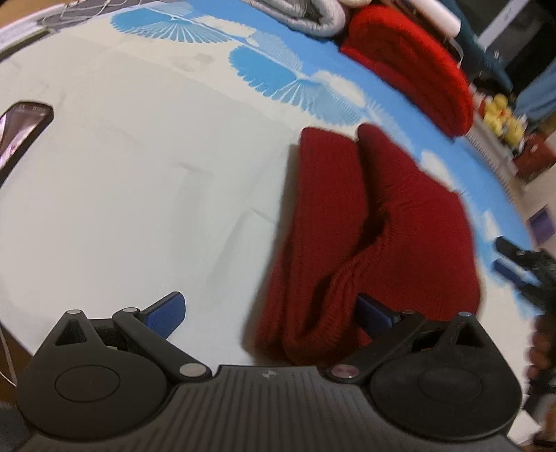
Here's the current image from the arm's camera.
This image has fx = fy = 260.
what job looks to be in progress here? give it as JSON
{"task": "folding cloth items on a covered surface"}
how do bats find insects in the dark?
Most insect-eating bats use echolocation, making calls and listening for the echoes.
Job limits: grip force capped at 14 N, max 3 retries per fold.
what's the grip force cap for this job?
14 N
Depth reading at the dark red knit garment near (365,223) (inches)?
7.9 in.
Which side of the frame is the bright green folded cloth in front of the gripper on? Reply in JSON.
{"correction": "the folded cloth in front of the gripper is dark red, not bright green", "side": "right of centre"}
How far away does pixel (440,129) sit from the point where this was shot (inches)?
31.0 in.
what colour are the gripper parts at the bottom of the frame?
They're black.
